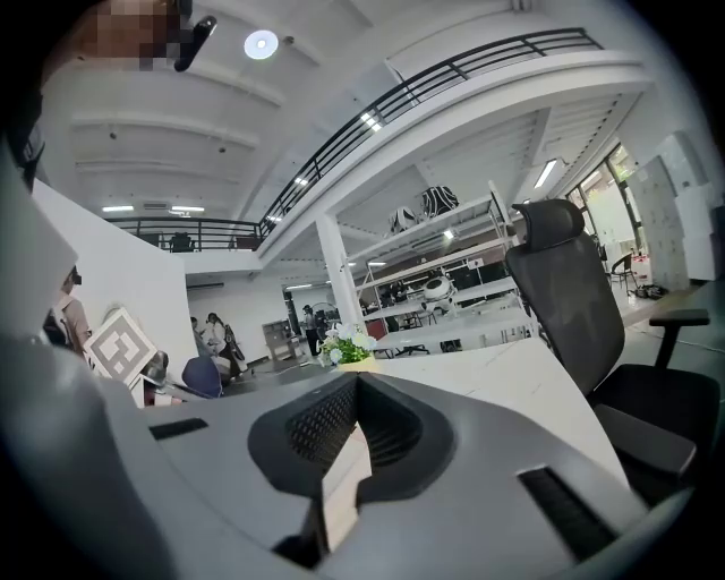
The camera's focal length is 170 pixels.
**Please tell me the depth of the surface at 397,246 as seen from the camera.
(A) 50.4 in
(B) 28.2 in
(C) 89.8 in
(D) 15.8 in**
C

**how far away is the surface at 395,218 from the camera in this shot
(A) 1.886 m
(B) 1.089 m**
A

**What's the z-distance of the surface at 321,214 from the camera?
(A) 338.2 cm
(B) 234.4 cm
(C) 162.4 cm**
B

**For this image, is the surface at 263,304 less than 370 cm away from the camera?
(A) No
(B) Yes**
A

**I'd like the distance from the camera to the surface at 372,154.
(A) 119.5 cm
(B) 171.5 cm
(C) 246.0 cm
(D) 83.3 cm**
B

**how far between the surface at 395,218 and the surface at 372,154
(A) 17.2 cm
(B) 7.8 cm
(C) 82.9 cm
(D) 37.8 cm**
C

